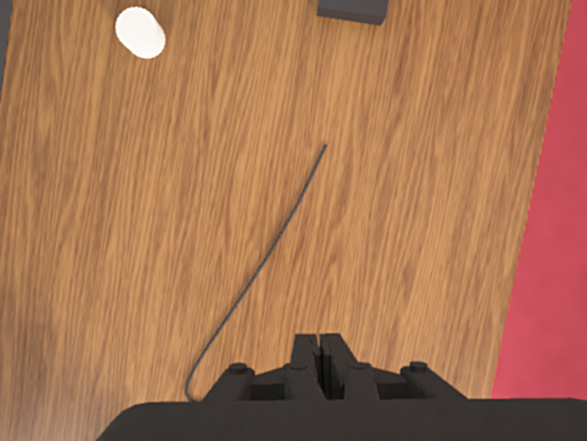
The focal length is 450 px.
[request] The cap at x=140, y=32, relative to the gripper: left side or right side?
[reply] left
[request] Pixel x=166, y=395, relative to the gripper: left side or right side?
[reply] left
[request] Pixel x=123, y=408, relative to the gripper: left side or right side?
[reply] left
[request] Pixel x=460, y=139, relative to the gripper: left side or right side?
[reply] right
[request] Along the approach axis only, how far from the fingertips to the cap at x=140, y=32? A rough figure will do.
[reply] roughly 24 cm
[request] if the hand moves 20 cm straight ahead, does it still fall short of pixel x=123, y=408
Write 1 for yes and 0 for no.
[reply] 1
